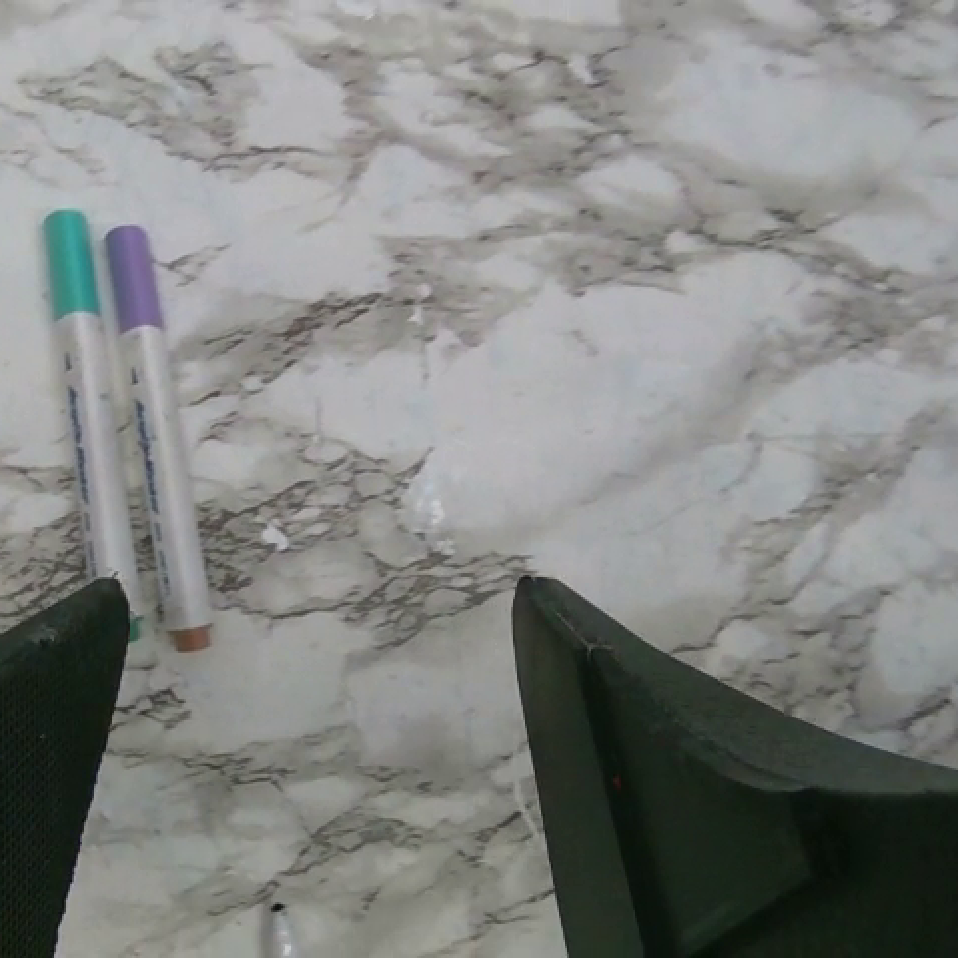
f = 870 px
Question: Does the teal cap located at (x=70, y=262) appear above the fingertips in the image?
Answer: Yes

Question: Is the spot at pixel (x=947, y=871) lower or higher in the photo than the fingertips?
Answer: Lower

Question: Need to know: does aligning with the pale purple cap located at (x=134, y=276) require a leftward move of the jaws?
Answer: Yes

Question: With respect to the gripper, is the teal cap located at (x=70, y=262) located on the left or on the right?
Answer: Left

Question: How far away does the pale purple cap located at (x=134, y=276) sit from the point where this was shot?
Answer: 0.249 metres

